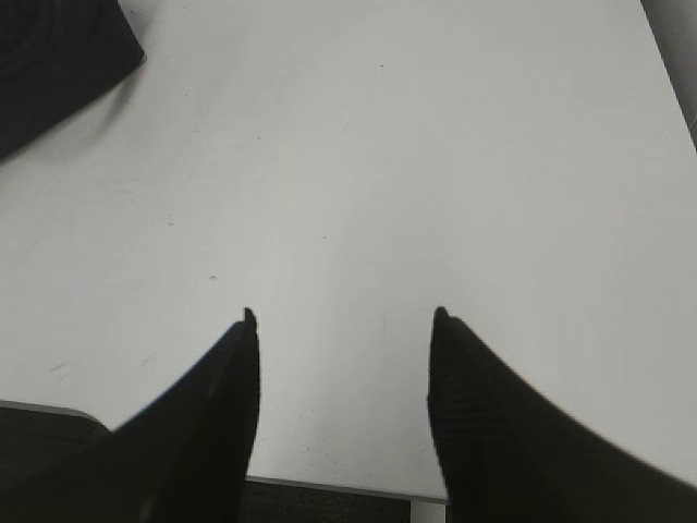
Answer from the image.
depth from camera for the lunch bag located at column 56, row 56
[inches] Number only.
15.9
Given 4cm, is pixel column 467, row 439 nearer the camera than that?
nope
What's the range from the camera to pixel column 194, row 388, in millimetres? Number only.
89
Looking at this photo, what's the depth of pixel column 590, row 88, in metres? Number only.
0.517
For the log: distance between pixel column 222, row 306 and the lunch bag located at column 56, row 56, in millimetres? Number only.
230
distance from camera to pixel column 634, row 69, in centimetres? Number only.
53.8
